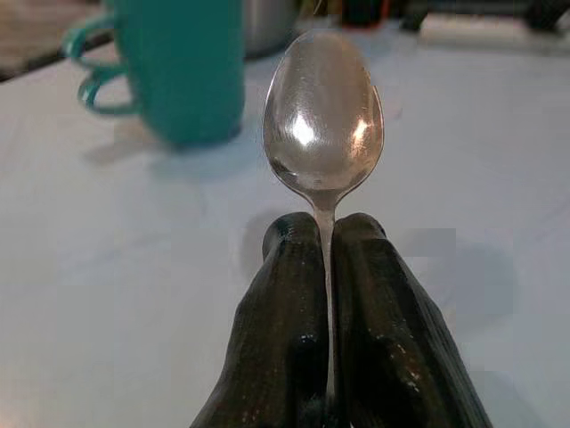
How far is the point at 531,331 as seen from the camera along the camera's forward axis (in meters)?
0.136

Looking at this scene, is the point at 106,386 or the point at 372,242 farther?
the point at 106,386

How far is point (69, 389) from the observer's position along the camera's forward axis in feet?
0.387

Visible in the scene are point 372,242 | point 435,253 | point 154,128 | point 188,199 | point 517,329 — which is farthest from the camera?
point 154,128

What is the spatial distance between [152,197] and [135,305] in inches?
2.92

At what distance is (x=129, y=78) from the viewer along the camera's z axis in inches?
8.13

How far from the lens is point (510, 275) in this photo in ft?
0.517

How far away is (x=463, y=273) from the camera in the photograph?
158 millimetres

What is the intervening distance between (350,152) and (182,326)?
0.292 ft

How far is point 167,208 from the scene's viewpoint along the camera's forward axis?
193 millimetres

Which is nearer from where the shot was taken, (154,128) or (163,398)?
(163,398)

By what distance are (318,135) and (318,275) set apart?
0.179ft

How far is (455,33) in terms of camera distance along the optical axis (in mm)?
437

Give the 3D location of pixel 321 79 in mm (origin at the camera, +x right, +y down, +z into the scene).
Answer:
(12, -42, 117)

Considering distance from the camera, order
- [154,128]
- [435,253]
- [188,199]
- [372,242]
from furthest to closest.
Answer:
[154,128] > [188,199] > [435,253] > [372,242]

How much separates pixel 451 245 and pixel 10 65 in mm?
506

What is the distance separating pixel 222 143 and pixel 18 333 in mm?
158

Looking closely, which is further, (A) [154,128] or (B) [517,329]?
(A) [154,128]

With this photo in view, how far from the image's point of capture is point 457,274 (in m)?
0.158

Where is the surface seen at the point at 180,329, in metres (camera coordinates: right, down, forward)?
(-0.040, 0.045, 0.135)

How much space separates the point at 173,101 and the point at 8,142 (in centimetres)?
13.6

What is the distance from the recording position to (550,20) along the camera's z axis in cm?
40.3

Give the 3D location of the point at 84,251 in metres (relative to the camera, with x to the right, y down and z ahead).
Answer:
(-0.094, 0.020, 0.167)
